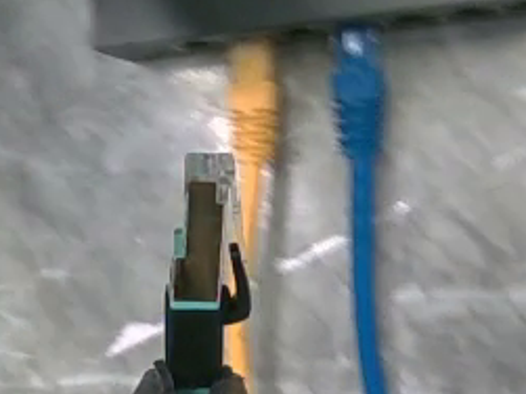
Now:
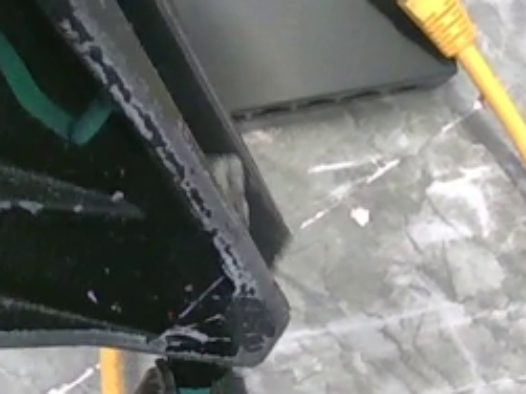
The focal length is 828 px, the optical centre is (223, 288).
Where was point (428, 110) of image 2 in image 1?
out of view
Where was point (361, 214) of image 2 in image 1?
out of view
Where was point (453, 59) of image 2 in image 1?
out of view
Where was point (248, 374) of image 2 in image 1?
[400, 331]
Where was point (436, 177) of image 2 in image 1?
out of view
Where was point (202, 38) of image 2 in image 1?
out of view
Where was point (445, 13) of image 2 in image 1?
out of view
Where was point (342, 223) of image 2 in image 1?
out of view
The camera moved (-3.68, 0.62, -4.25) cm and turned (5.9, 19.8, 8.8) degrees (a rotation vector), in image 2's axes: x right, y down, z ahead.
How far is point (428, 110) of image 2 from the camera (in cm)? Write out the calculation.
Same point in image 1: out of view, so can't triangulate
Depth by eye ≈ 27.5 cm
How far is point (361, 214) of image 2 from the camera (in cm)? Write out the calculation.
Same point in image 1: out of view, so can't triangulate
Depth by eye ≈ 27.7 cm
